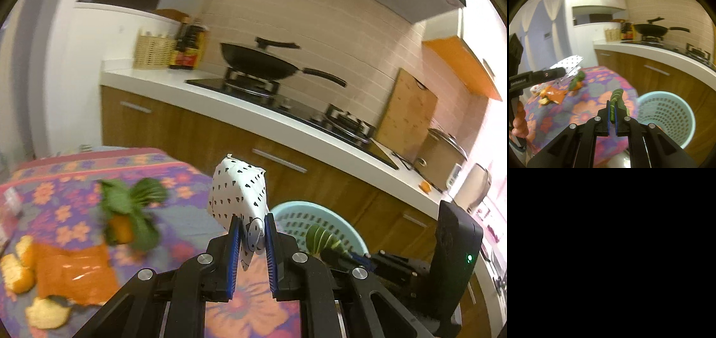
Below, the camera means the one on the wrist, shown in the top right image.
Report the point-to-point distance between the pale blue perforated basket near column 666, row 116 and the folded green leaf near column 617, row 98. Use mm. No need to be exact.
=> 374 mm
Report the point-to-point distance between pixel column 622, row 66 and the bag near column 568, row 64. Use mm. No need to be exact.
=> 474 mm
Report the point-to-point distance between pixel column 654, row 92 and pixel column 576, row 49. Use mm. No need to be exact.
=> 760 mm
Report the point-to-point distance between pixel column 677, row 58 and pixel column 582, row 54. Use mm. No need to be exact.
=> 807 mm
Report the point-to-point distance between pixel column 645, row 59 and pixel column 608, row 107. Use mm. No need to be exact.
=> 369 mm
Ranking pixel column 645, row 59 and the bag near column 568, row 64 by distance from the camera, which comes out farther?
=> pixel column 645, row 59
How far is pixel column 582, row 54 from where the picture was taken (mm)? No need to be exact.
=> 754 mm
Estimate the camera's range to the folded green leaf near column 617, row 98. Use mm. No need to be exact.
=> 124 mm
